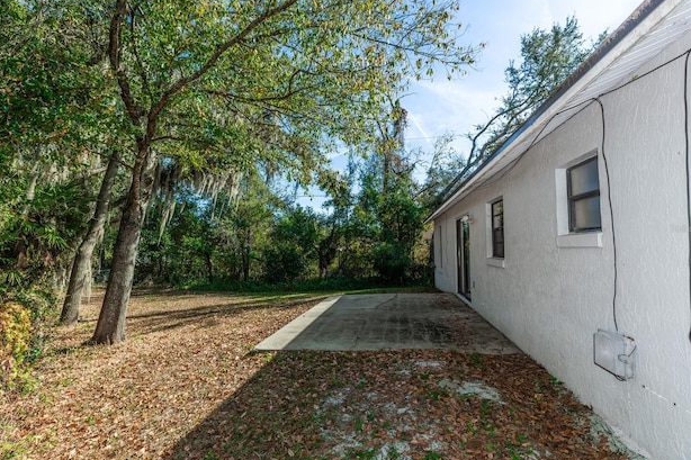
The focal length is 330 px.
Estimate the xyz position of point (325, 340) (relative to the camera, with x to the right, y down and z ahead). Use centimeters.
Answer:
(-32, 184, 554)

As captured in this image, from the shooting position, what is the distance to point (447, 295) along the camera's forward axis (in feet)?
33.1

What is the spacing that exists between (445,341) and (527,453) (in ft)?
8.88

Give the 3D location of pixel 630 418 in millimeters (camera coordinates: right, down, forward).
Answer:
(2182, 1445, 2495)

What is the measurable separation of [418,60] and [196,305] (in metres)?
10.1

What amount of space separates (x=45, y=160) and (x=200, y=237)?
1156 centimetres

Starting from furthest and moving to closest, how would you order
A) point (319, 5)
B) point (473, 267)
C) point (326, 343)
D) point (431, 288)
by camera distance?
point (431, 288), point (473, 267), point (326, 343), point (319, 5)

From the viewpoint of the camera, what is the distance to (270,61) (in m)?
4.95

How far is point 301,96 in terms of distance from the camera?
556 cm

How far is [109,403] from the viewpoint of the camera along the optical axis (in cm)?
377

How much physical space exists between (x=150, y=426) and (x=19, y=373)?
192 centimetres

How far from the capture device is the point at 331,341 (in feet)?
17.9

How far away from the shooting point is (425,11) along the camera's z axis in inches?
170

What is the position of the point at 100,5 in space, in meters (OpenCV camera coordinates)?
(-3.31, -3.05, 4.53)

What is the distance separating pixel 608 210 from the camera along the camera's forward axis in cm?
274

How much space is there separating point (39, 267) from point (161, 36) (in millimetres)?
3822

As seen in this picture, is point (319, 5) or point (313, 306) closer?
point (319, 5)

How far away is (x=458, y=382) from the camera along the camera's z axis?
3643 mm

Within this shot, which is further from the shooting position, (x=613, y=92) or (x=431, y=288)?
(x=431, y=288)

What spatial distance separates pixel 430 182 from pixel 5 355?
17.8 meters

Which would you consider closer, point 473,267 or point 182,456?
point 182,456

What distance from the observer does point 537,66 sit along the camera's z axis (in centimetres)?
1556

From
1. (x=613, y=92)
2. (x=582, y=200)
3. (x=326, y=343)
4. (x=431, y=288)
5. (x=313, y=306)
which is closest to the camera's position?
(x=613, y=92)
